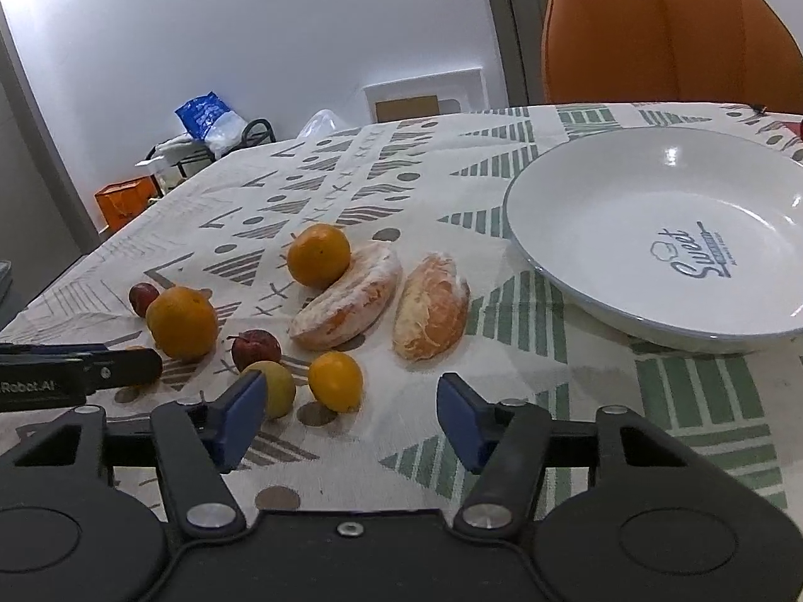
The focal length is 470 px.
will need to grip the small orange at (335,381), how wide is it
In millimeters, please. Return JSON. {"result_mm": 24}
Looking at this photo, what's the depth of the small orange at (335,381)? In millimeters, please. Return JSON. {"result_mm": 195}
What's the length of the vector from the small orange at (335,381) to the bowl at (577,254)? In millimeters, please. Return JSON. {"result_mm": 143}
